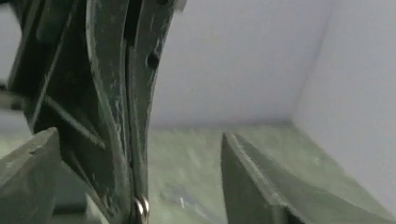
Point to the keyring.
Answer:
(142, 217)

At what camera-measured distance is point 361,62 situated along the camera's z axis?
3.041 feet

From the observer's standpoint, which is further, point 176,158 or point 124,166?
point 176,158

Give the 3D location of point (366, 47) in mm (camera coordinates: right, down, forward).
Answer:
(322, -126, 915)

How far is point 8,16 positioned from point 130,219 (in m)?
0.631

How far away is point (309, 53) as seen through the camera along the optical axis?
1043 mm

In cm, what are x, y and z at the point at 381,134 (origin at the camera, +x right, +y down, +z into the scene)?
(33.6, 3.9, 88.9)

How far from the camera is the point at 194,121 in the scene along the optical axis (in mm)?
940

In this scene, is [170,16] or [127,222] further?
[170,16]

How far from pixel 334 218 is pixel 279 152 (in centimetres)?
84.4

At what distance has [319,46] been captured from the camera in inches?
40.73

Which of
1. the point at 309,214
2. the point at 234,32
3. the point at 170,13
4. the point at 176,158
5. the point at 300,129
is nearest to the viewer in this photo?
the point at 309,214

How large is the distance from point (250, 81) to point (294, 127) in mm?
135

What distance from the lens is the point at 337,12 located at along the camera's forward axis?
979 mm

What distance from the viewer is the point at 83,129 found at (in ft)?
0.722

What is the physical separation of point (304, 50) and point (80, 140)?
2.858 feet

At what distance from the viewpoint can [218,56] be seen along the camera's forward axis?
94.2cm

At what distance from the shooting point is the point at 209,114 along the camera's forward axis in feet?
3.204
